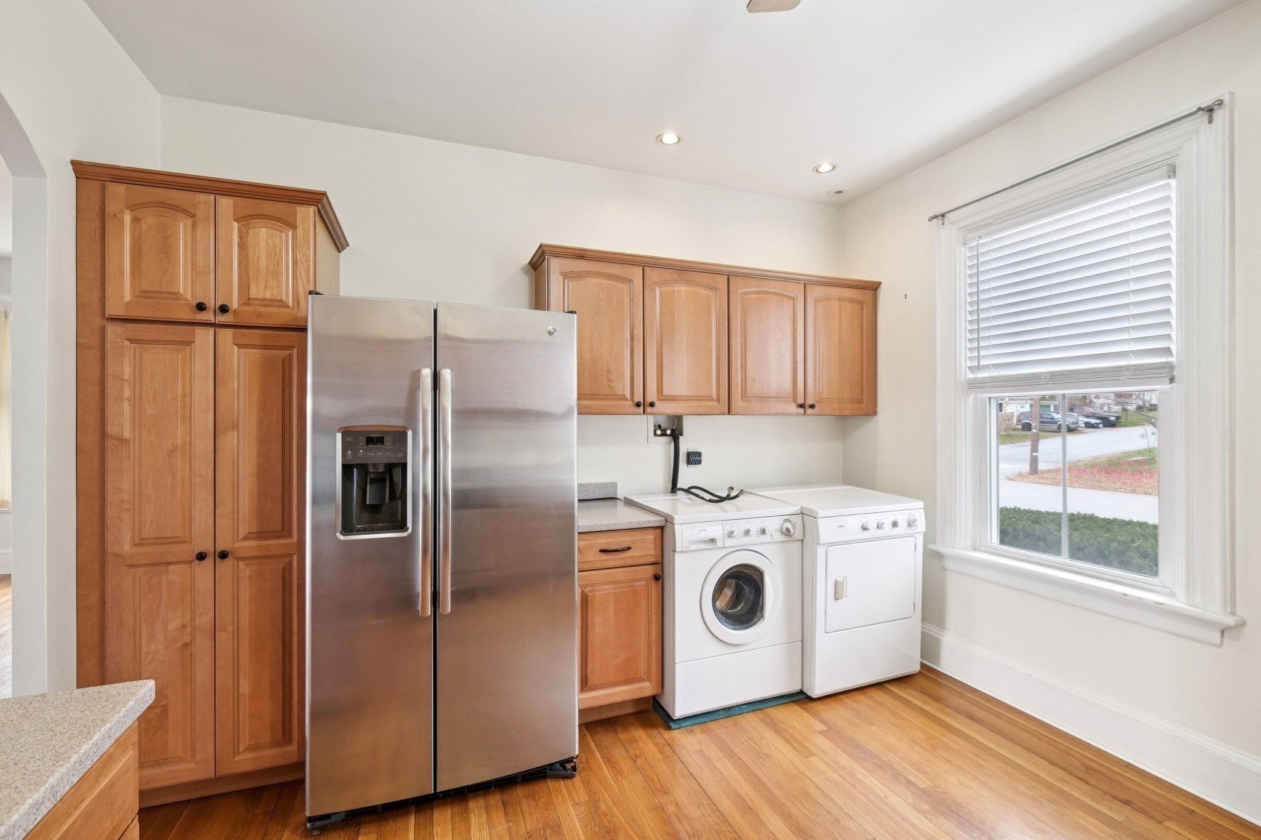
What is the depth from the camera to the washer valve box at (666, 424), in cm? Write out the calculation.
Edge pixels: (647, 428), (683, 428)
Physical size across the view: about 21.8 cm
Apparent size = 683 - 647 = 36 px
Focal length: about 530 px
Distance = focal length * physical size / apparent size = 530 * 21.8 / 36 = 320.9 cm
